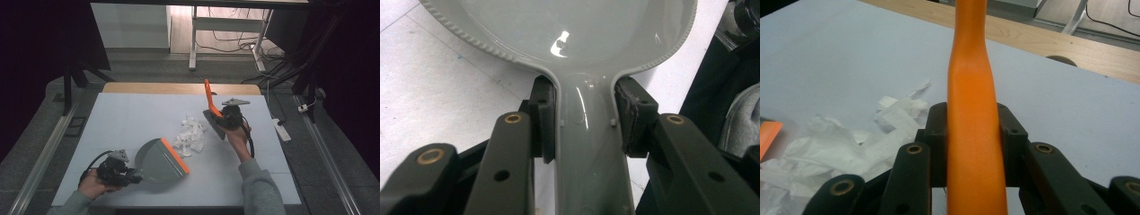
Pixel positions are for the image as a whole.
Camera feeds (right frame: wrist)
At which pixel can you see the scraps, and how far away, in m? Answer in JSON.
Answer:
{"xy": [827, 138], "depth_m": 0.162}

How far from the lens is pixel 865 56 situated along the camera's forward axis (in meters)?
0.29

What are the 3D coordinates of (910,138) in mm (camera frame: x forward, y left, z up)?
(179, 36, -29)

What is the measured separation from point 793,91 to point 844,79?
0.07 meters

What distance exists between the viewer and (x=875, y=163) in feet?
0.51

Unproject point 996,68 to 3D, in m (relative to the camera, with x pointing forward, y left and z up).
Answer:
(0.254, -0.062, 0.050)

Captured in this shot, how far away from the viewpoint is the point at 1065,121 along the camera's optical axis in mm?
199

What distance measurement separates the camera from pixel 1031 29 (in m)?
0.34

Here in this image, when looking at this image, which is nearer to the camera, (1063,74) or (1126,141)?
(1126,141)

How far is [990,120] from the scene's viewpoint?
0.09 meters

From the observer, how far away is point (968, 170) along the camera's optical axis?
0.07 metres

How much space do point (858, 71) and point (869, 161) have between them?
163 mm

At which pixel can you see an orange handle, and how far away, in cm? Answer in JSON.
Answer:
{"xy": [975, 125], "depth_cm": 8.4}

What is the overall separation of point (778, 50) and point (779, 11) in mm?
154

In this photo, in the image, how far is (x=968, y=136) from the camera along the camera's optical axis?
0.08 metres

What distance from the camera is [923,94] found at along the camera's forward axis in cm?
23.8

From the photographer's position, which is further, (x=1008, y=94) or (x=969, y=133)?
(x=1008, y=94)

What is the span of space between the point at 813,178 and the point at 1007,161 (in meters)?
0.15

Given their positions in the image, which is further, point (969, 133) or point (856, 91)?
point (856, 91)
